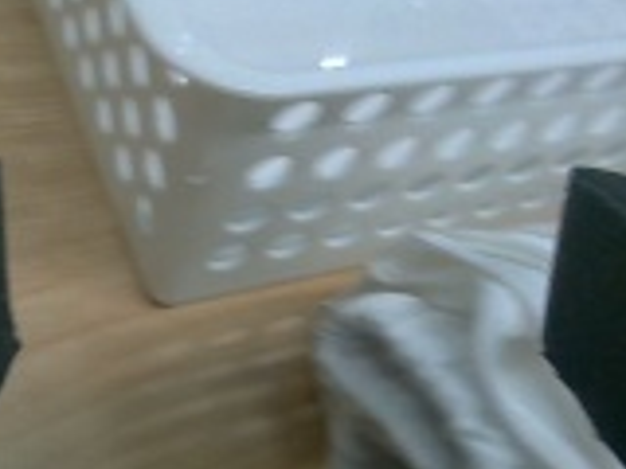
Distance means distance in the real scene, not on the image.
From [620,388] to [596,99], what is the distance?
11.3 centimetres

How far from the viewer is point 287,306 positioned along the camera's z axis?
20.9cm

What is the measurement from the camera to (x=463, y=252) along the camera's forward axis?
0.488 ft

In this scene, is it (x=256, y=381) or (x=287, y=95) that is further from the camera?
(x=256, y=381)

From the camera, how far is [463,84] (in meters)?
0.162

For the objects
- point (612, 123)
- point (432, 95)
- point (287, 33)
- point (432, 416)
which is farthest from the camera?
point (287, 33)

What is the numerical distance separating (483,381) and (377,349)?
1.9 cm

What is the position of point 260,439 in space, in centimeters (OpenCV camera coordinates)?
(-1.2, 4.4, 18.6)

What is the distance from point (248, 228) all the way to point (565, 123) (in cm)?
7.6

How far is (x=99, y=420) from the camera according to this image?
17.6 cm

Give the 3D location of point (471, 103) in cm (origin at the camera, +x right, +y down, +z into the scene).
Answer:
(3.0, -2.6, 17.0)

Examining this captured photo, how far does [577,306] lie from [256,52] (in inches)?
6.97

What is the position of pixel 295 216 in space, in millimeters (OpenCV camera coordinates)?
(-4, -4, 182)

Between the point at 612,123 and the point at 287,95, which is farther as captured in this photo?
the point at 612,123

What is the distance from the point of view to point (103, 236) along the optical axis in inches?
7.98

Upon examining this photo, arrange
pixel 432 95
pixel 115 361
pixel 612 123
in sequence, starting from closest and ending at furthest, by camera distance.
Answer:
pixel 432 95 → pixel 115 361 → pixel 612 123

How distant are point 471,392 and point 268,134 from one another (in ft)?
0.187

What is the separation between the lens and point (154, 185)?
0.561 ft

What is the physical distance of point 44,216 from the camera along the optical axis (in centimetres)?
20.0

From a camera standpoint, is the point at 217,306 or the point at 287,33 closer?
the point at 217,306

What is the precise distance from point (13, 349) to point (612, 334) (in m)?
0.067

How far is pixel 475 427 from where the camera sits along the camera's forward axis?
0.114m

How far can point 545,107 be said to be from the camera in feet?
0.610
